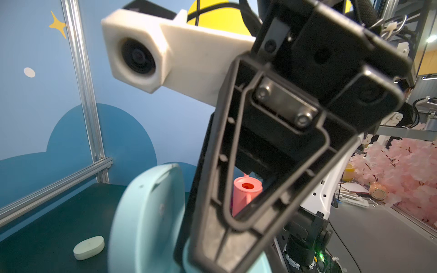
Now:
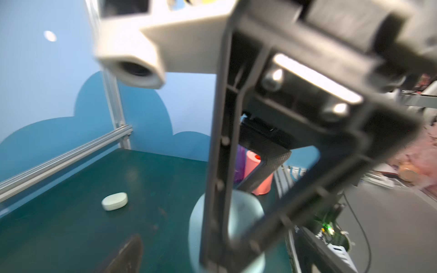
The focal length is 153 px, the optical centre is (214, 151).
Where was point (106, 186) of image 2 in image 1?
[79, 230]
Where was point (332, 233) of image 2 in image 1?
[323, 261]
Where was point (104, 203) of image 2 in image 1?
[76, 251]
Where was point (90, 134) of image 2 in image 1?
[64, 170]
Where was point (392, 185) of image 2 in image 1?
[367, 205]
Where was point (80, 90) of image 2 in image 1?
[57, 124]
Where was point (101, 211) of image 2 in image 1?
[71, 262]
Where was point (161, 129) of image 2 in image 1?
[144, 161]
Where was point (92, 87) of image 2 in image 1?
[71, 121]
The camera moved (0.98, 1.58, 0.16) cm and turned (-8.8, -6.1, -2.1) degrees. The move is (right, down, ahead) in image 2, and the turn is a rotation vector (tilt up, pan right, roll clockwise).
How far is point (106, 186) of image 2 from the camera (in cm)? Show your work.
Match in image 1: (79, 230)
Lens distortion: small, but non-square pixels can throw off triangulation
Depth by eye ≈ 50.9 cm
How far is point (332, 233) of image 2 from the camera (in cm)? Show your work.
Match in image 1: (323, 261)
Lens distortion: small, but non-square pixels can throw off triangulation
Depth by eye ≈ 36.0 cm
